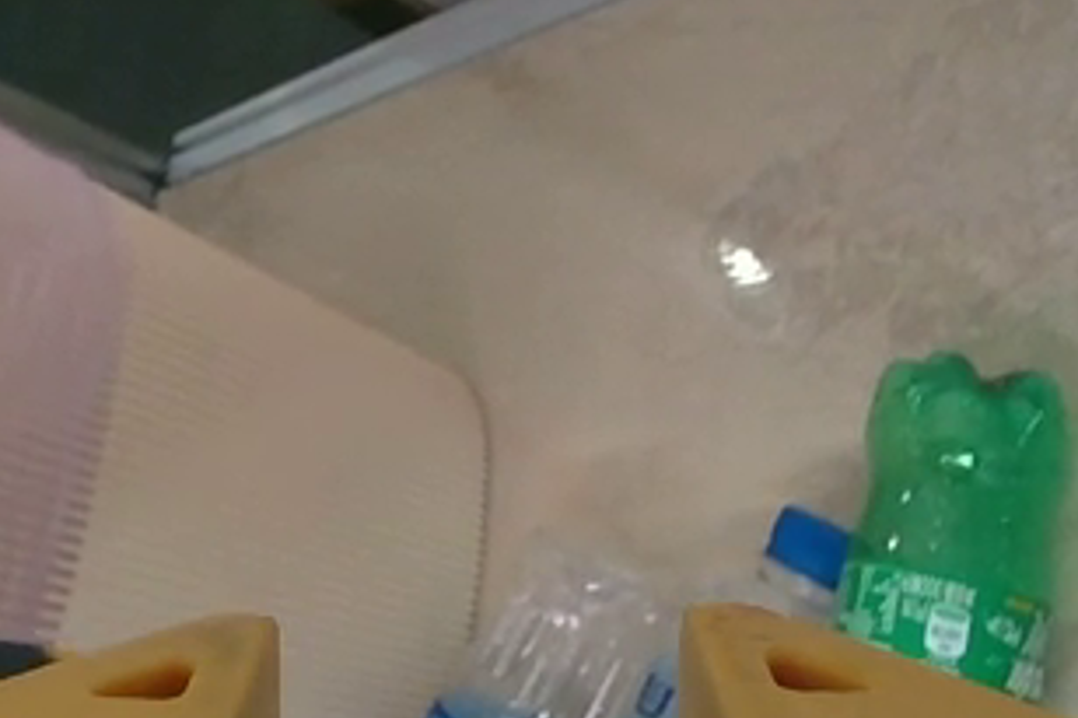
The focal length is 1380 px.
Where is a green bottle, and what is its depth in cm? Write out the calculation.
Position in the image: (946, 586)
Endpoints: (869, 507), (1052, 536)
Size in pixels = sqrt((1052 - 869)^2 + (536 - 507)^2) = 185 px
Physical size: about 5.3 cm
Distance from the camera = focal length * physical size / size in pixels = 1380 * 5.3 / 185 = 39.5 cm
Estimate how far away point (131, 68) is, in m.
2.871
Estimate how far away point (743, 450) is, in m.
0.528
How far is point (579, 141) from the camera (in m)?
0.662
